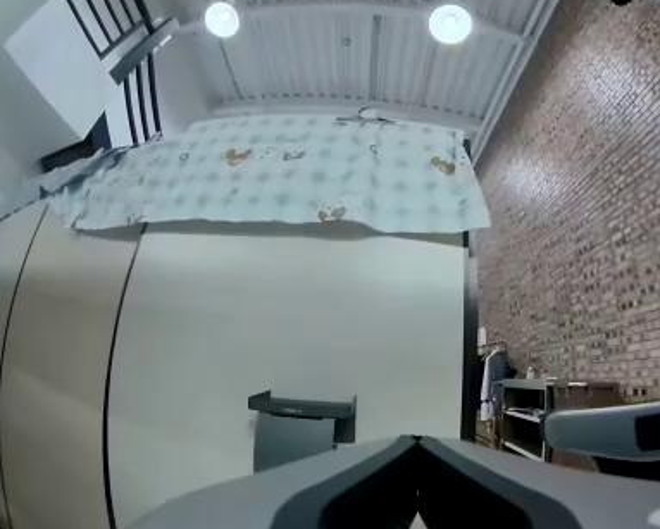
Q1. How far back from pixel (373, 438) is pixel (490, 128) along the optical axis? Tell me briefly.
A1. Looks like 3.65m.

Q2. Is pixel (516, 130) farther from the camera than pixel (388, 355), or is it the other way around? Answer in a sentence.
A2. I'd go with pixel (516, 130).

Q3. What's the range from the camera to pixel (548, 257)? Answer in a sentence.
A3. The depth is 2.07m.

Q4. What distance is pixel (417, 355) from the camera at? Tell me briefly.
A4. Maybe 0.47m.

Q5. What's the camera's distance to pixel (493, 426)? Tell me briefly.
A5. 2.04m or so.

Q6. Measure the straight-line distance from pixel (373, 438) to pixel (548, 257). Tell me briefly.
A6. Roughly 2.75m in a straight line.

